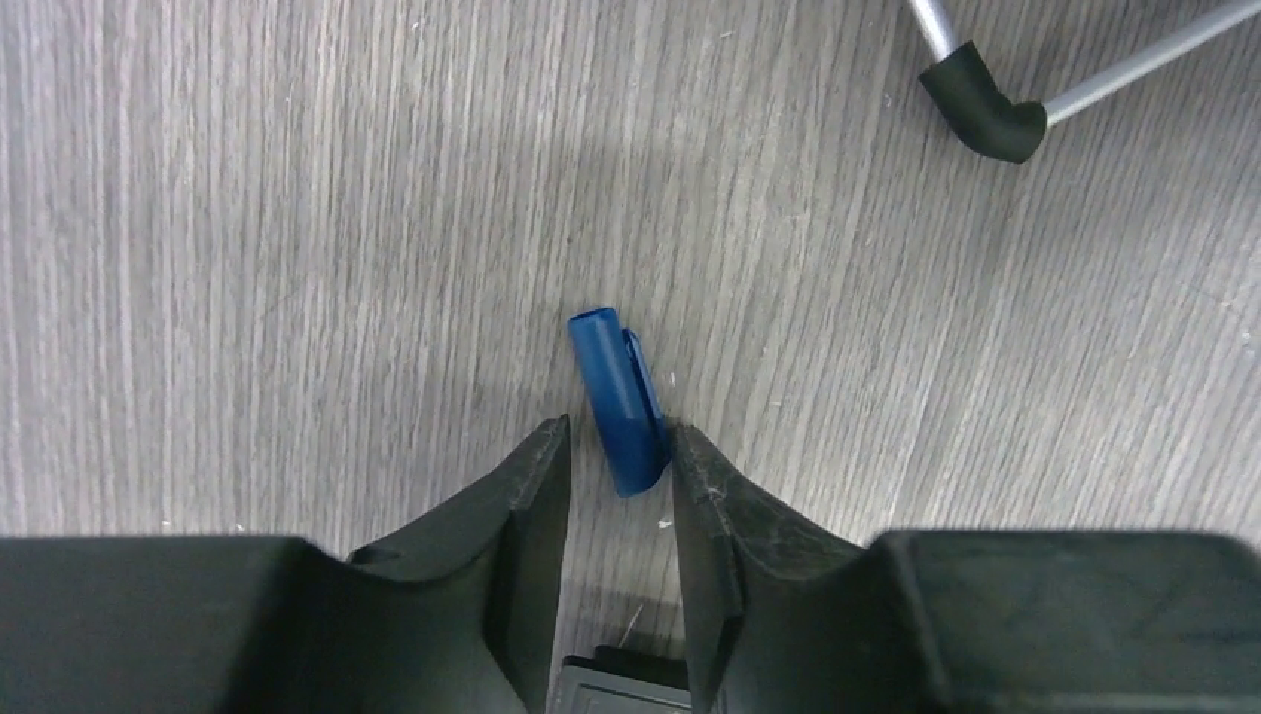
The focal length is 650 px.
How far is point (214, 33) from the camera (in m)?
0.135
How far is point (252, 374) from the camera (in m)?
0.152
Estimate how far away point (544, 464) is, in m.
0.113
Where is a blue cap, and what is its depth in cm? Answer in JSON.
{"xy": [613, 393], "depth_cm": 14.2}
